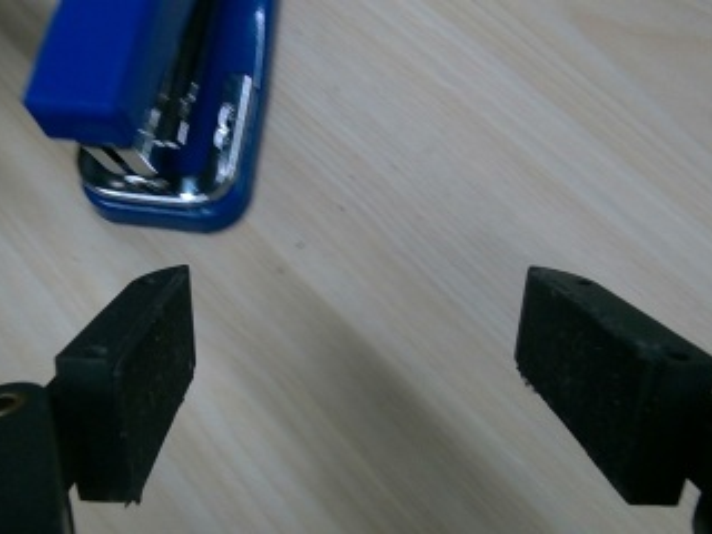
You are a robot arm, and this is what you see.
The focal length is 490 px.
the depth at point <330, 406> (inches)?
5.8
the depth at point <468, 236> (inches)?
6.2
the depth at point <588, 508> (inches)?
5.5
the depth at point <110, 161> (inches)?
5.9
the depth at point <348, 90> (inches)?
6.7
